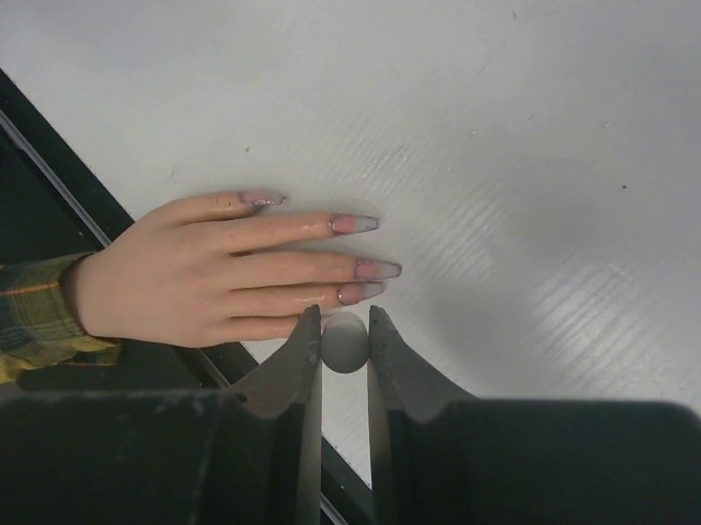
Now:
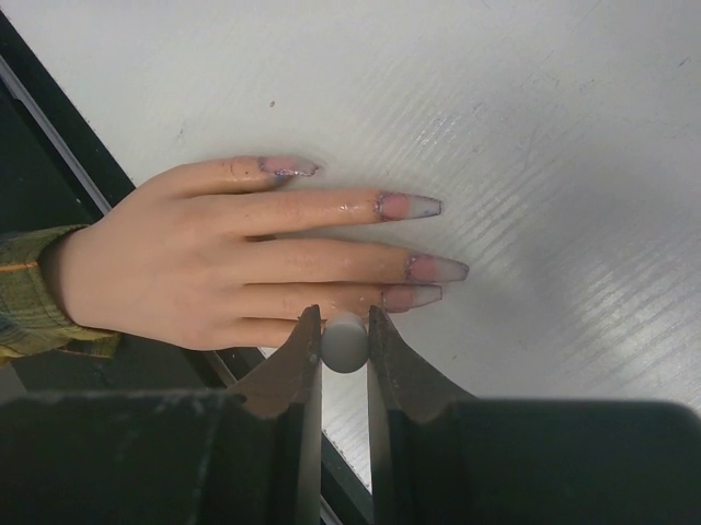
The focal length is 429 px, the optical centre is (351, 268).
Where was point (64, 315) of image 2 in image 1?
[79, 326]
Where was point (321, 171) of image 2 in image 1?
[287, 200]
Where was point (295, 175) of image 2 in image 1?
[267, 204]
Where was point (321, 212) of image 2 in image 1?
[289, 231]
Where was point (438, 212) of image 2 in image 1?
[376, 227]
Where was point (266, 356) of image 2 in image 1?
[249, 351]
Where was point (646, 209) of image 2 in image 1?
[519, 217]
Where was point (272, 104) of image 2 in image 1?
[247, 150]
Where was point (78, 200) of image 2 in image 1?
[80, 233]
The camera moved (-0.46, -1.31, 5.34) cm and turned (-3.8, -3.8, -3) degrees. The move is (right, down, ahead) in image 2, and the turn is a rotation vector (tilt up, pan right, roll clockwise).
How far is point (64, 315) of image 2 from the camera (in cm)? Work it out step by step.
Match in image 1: (79, 326)
Lens distortion: small
Without the rotation = (79, 326) rotated by (3.8, 3.8, 3) degrees = (117, 283)
Shift in x = 117 - 64 = 53 px
Pixels from centre = 117 - 351 = -234 px
Depth = (focal length × move right - pixels from centre × move ahead) / shift = (429 × (-0.46) - (-234) × 5.34) / 53 = (-197.34 - (-1249.56)) / 53 = 1052.22 / 53 = 19.9 cm
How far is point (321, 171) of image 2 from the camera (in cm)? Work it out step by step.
Match in image 1: (287, 200)
Lens distortion: small
Without the rotation = (287, 200) rotated by (3.8, 3.8, 3) degrees = (320, 169)
Shift in y = 169 - 171 = -2 px, too small to triangulate
Depth by eye ≈ 19.0 cm
